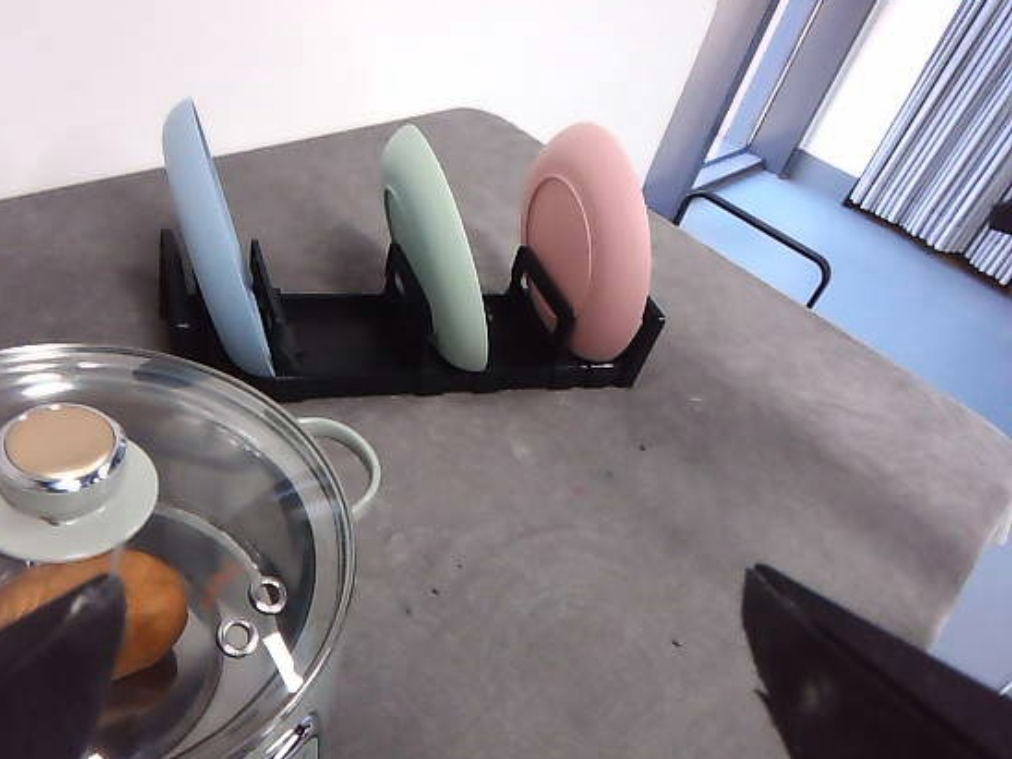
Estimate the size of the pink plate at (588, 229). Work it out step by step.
Real size ≈ 16.9 cm
Edges: (551, 143), (635, 332)
Size in pixels = √((635 - 551)² + (332 - 143)²) = 207 px
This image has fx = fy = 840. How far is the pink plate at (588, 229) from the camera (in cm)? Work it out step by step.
Distance = focal length × real size / size in pixels = 840 × 16.9 / 207 = 68.6 cm
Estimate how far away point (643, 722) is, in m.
0.512
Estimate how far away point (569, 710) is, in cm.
50.6
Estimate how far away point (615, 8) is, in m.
1.335
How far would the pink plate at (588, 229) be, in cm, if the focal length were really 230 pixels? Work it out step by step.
Distance = focal length × real size / size in pixels = 230 × 16.9 / 207 = 18.8 cm
